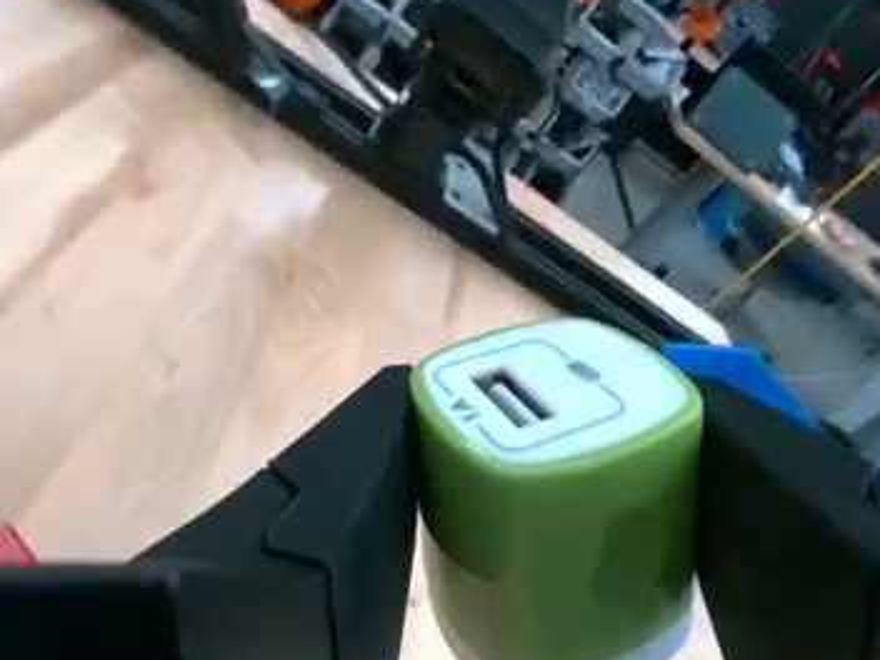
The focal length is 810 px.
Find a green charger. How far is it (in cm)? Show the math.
Location: (556, 411)
Edge pixels: (427, 523), (694, 505)
Apparent span = sqrt((694 - 427)^2 + (523 - 505)^2) = 268 px
Physical span: about 2.9 cm
Depth = focal length * physical span / apparent span = 810 * 2.9 / 268 = 8.8 cm
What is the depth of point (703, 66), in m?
2.15
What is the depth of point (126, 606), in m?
0.04
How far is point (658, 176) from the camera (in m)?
3.71
